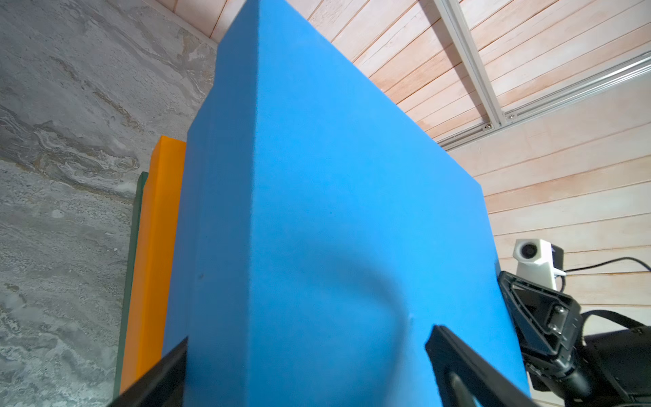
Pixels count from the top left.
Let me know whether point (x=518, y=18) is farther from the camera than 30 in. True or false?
False
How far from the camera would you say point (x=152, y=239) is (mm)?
153 mm
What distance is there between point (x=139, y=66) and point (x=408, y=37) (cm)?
54.0 cm
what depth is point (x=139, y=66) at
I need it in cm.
37.8 cm
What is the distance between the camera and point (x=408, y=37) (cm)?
52.0 cm
